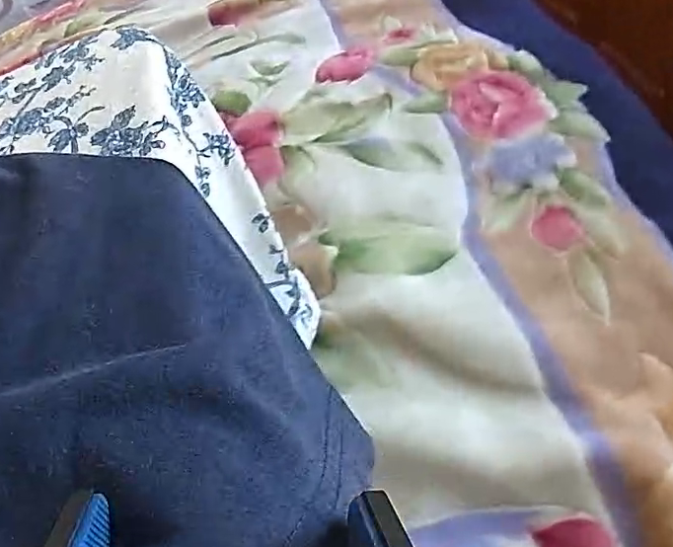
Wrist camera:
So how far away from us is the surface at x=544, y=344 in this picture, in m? 0.394
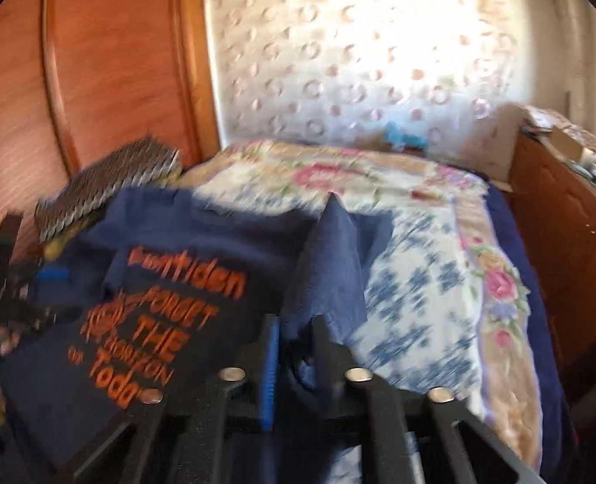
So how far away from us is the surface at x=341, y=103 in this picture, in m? 1.844
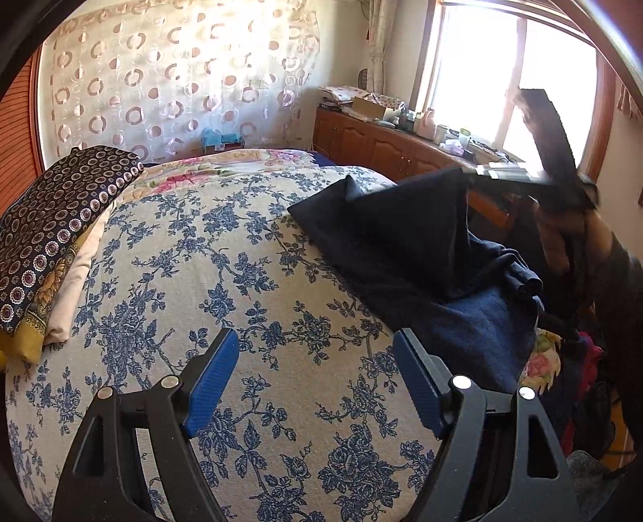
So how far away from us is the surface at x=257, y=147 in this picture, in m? 1.895
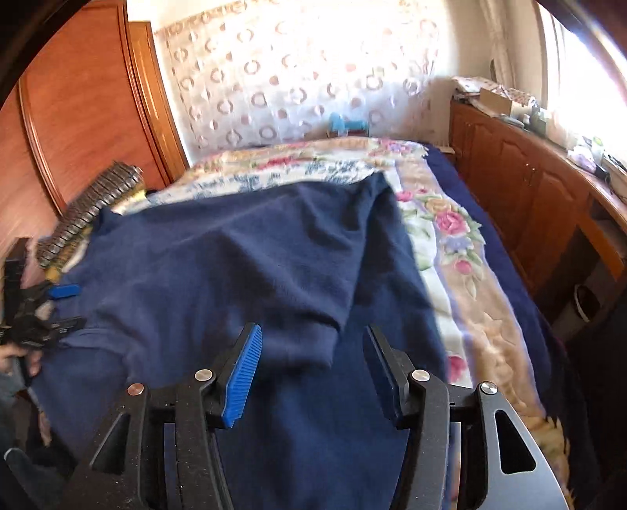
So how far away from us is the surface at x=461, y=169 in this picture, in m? 1.441
